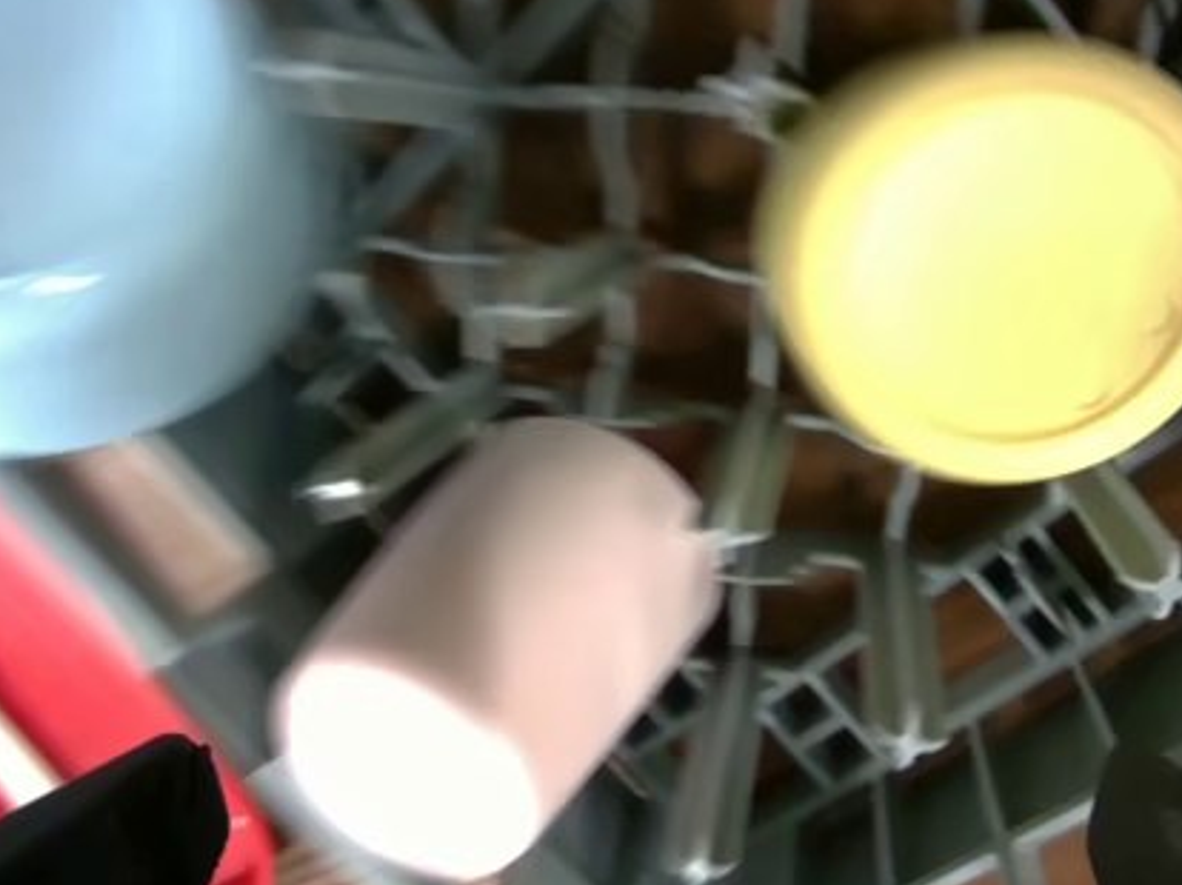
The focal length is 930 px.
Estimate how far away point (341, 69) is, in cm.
15.4
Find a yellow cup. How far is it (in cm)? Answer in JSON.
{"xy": [1003, 209], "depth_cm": 11.4}
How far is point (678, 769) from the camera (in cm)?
28.6
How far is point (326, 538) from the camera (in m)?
0.24
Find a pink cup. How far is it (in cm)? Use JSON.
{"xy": [521, 618], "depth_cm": 17.7}
